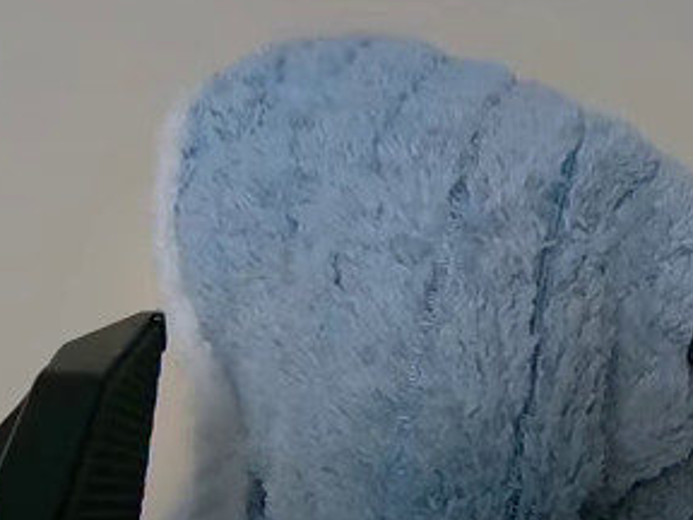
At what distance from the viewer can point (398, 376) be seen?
0.407ft

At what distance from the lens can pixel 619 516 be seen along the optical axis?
135 millimetres

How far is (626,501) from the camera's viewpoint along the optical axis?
5.33 inches

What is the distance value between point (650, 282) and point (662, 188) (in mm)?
14

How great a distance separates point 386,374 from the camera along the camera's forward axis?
12.5 cm

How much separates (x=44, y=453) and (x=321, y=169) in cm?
6.5

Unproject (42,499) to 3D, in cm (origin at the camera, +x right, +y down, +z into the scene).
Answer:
(-2.6, 2.1, 8.3)

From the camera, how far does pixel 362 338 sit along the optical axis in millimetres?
128

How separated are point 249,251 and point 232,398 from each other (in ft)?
0.072

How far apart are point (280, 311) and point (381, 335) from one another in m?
0.017

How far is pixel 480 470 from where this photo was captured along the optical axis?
0.117m

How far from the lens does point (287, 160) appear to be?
0.144 meters

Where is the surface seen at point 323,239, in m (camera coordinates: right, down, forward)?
(-0.003, -0.003, 0.136)

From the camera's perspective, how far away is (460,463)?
0.118m

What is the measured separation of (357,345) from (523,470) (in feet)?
0.091

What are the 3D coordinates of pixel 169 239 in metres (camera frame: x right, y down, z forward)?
(-0.027, -0.003, 0.150)

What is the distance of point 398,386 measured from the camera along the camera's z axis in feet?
0.405
